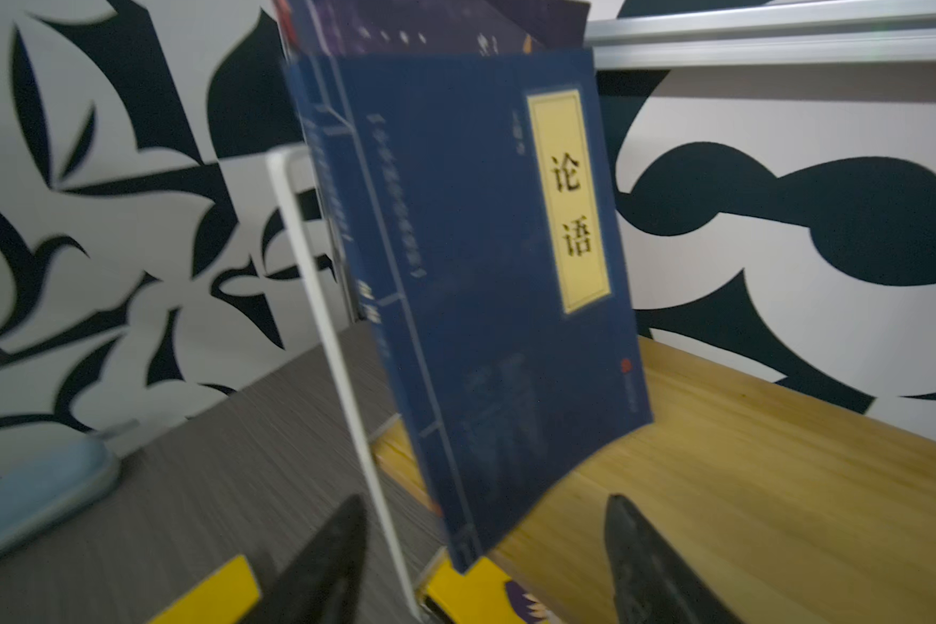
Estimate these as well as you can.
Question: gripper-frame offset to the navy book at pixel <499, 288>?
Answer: Right by 0.006 m, up by 0.027 m and forward by 0.075 m.

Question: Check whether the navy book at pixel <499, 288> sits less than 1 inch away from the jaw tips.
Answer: No.

